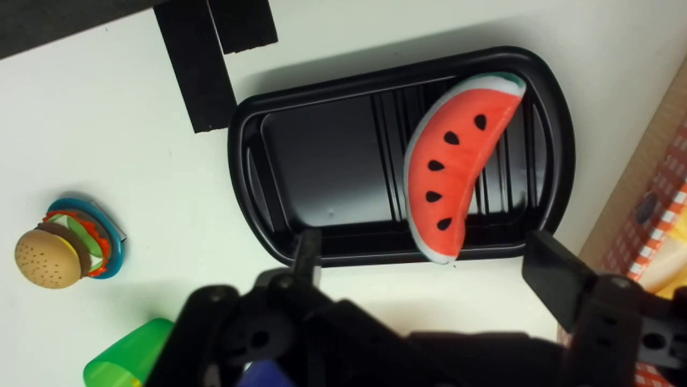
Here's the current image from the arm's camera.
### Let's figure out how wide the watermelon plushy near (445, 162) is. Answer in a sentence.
The watermelon plushy near (445, 162) measures 5.3 centimeters across.

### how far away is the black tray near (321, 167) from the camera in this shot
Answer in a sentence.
Relative to the camera, the black tray near (321, 167) sits at a depth of 33.8 centimeters.

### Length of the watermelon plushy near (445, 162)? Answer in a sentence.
Taking its longest dimension, the watermelon plushy near (445, 162) measures about 12.6 centimeters.

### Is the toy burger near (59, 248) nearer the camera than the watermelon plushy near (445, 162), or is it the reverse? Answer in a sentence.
Comparing the toy burger near (59, 248) and the watermelon plushy near (445, 162), the smaller distance from the camera belongs to the watermelon plushy.

